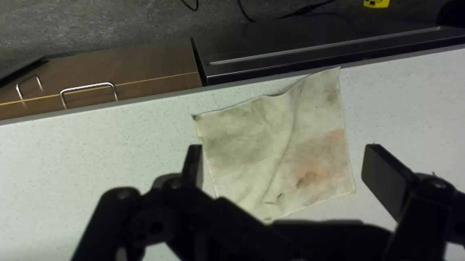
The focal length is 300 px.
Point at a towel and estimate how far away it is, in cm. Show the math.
Pixel: (276, 153)
Endpoints: (210, 176), (345, 129)
Span in the image = sqrt((345 - 210)^2 + (176 - 129)^2) = 143 px
True span ≈ 27.6 cm
Depth = focal length * true span / span in the image = 300 * 27.6 / 143 = 57.9 cm
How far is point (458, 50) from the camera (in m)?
0.536
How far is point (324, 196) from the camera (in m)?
0.633
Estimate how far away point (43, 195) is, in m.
0.553
